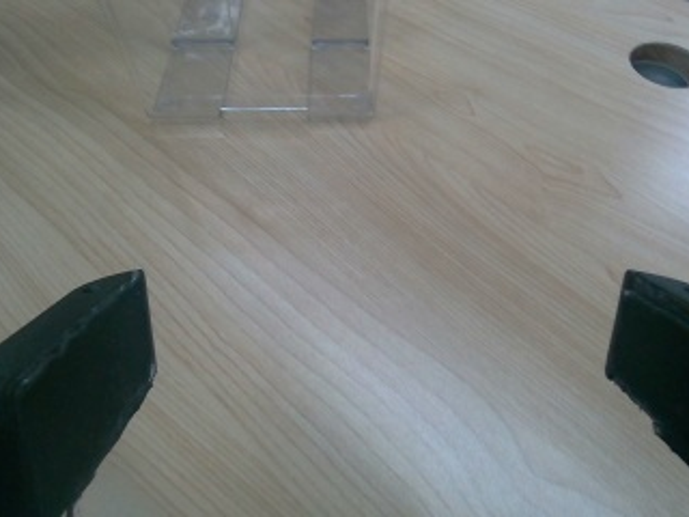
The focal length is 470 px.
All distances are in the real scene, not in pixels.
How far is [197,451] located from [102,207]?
148mm

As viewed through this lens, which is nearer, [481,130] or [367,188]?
[367,188]

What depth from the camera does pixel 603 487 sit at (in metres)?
0.190

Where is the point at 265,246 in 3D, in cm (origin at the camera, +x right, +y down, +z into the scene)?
(-4.2, -0.6, 24.8)

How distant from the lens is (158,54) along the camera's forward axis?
0.332 meters

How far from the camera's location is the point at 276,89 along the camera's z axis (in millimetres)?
312

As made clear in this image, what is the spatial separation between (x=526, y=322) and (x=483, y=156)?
0.354ft

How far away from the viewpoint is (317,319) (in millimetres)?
227

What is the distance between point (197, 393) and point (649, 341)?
180 mm

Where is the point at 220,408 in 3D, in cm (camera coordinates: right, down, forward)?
(-5.4, 6.6, 20.5)

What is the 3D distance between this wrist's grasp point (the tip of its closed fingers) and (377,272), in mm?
128

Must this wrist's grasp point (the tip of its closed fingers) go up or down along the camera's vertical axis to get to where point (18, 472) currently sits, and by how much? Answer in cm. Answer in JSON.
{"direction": "down", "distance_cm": 2.0}

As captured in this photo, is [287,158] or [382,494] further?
[287,158]

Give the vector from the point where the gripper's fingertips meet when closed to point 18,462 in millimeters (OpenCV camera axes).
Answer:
(-47, 18, -57)

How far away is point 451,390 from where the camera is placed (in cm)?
21.0

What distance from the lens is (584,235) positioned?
0.253 metres

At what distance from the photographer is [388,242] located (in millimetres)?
250

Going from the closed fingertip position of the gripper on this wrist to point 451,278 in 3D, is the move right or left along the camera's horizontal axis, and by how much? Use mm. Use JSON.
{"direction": "right", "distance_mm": 47}

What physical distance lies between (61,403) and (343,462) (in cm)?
15.2

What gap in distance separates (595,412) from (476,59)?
0.796 feet

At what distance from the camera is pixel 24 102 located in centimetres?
30.7

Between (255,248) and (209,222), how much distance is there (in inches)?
1.24

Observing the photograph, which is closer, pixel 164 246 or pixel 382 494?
pixel 382 494

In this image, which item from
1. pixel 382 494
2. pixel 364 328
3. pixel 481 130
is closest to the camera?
pixel 382 494

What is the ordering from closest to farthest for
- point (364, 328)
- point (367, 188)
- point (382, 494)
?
point (382, 494) → point (364, 328) → point (367, 188)

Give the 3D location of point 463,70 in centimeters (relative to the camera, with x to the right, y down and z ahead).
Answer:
(8.2, -13.0, 32.3)

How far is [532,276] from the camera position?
0.240m
